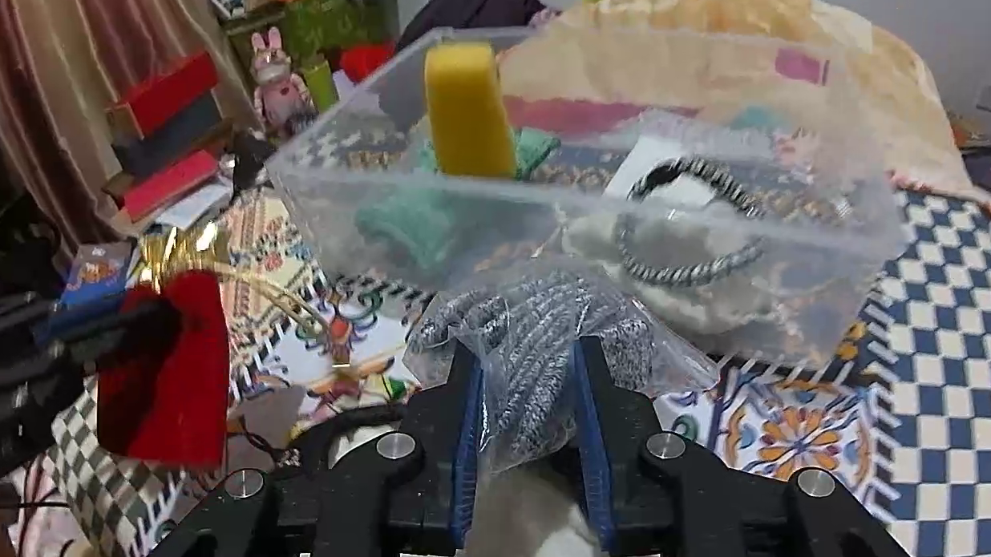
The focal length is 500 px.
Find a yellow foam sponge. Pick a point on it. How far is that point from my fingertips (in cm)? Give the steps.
Where the fingertips would meet: pixel (527, 369), depth ≈ 12.9 cm
Yellow foam sponge: pixel (469, 119), depth ≈ 21.8 cm
Ahead = object depth − fingertip depth = 21.8 − 12.9 = 8.9 cm
Right of the fingertips ≈ -2.5 cm
Down from the fingertips ≈ -8.8 cm
Total distance = √(ahead² + right² + down²) = √(8.9² + (-2.5)² + (-8.8)²) = 12.8 cm
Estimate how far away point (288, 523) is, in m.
0.06
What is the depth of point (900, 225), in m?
0.12
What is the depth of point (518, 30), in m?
0.29
